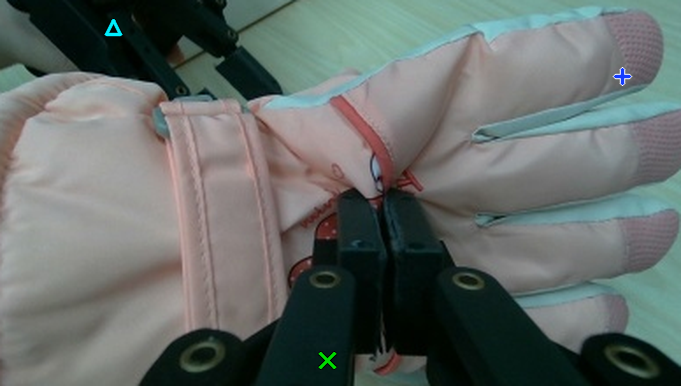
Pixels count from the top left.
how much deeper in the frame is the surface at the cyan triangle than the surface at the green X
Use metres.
0.126 m
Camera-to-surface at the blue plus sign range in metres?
0.096 m
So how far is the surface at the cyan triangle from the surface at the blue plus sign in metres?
0.202 m
